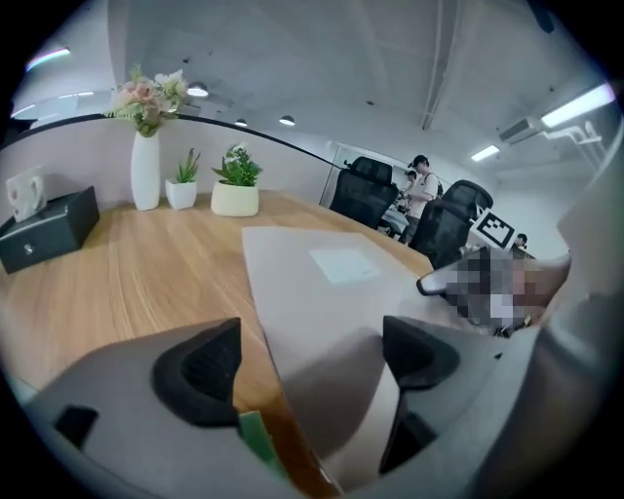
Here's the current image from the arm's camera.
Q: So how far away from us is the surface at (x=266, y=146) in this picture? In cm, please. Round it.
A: 54 cm.
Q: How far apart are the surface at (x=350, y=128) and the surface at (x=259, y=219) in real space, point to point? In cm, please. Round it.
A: 527 cm.
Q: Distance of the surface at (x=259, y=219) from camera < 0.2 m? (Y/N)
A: N.
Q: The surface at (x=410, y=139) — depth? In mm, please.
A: 3320 mm.
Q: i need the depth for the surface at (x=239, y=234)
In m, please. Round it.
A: 0.28 m.
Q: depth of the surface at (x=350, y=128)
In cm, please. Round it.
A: 384 cm.
